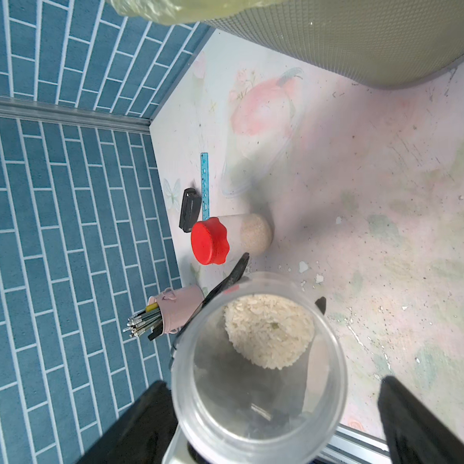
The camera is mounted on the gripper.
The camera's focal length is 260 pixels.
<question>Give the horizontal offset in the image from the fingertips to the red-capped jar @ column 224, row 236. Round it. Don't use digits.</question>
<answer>left: seven centimetres</answer>
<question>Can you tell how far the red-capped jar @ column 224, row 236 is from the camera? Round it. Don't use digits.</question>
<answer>forty-one centimetres</answer>
